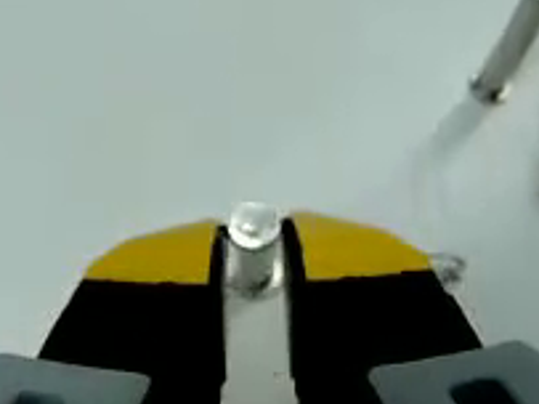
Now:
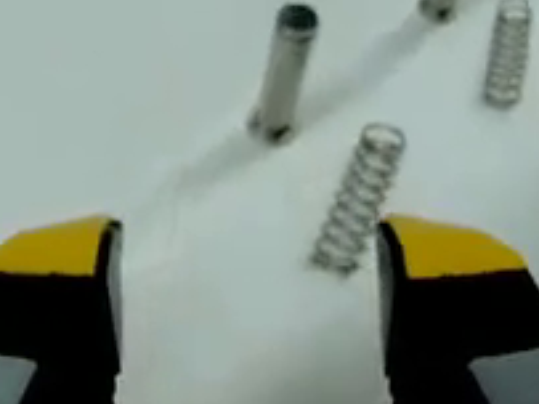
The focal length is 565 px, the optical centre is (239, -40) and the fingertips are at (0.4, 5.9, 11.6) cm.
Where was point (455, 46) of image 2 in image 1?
[509, 130]
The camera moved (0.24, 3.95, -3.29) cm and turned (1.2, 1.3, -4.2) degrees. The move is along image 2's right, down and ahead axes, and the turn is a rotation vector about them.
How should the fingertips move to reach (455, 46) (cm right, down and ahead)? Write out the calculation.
Match in image 1: (509, 130)
Lens distortion: too large to triangulate
Depth by eye: about 22.1 cm
Right of the camera: about 9.0 cm
Down from the camera: about 3.6 cm
From the fingertips = (right, down, depth) - fingertips = (9.0, 3.6, 22.1) - (0.4, 5.9, 11.6) = (8.6, -2.3, 10.5) cm
If I closed now, would that point be between the fingertips? no
